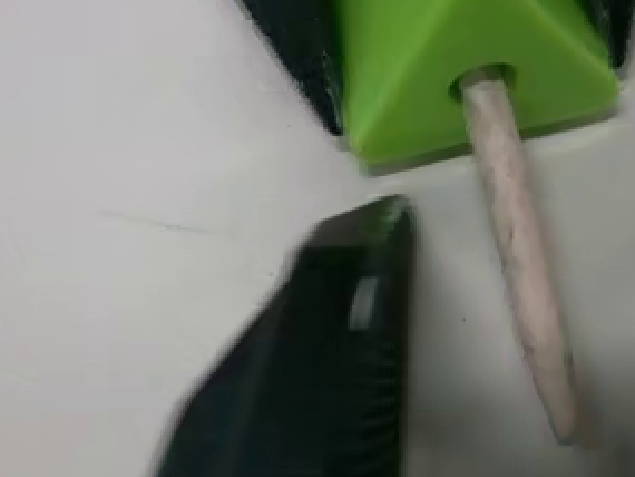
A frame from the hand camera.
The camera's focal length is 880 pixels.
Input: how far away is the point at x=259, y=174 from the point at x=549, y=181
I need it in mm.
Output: Roughly 34 mm.
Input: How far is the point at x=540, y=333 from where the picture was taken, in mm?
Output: I'd say 89 mm.
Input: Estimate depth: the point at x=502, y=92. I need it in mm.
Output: Maybe 92 mm.
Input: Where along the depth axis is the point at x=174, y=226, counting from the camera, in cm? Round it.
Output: Around 11 cm.
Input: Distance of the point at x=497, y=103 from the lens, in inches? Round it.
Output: It's roughly 4 in from the lens.
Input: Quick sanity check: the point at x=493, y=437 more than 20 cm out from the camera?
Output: No
